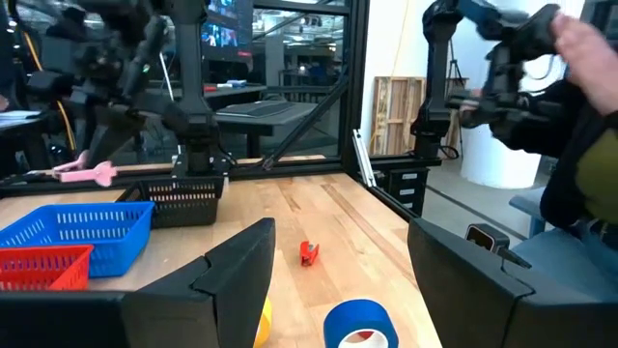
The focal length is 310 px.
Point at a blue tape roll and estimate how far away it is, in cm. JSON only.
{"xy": [359, 315], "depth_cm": 26.5}
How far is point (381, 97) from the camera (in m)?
3.51
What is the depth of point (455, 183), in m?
3.35
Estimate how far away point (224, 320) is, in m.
0.06
